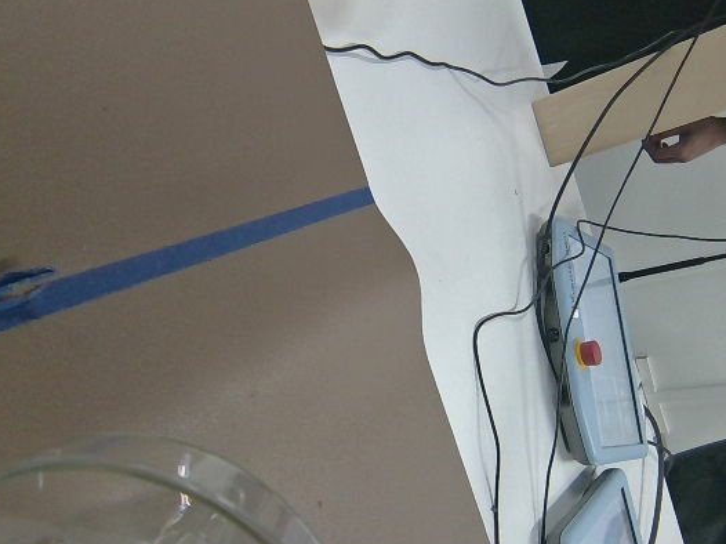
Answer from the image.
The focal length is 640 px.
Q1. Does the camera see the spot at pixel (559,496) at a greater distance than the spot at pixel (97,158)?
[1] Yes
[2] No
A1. 1

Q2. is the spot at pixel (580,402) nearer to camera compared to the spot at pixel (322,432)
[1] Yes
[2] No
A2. 2

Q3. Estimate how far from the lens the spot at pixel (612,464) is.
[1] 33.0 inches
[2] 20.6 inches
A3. 1

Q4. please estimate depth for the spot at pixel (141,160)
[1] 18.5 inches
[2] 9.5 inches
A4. 2

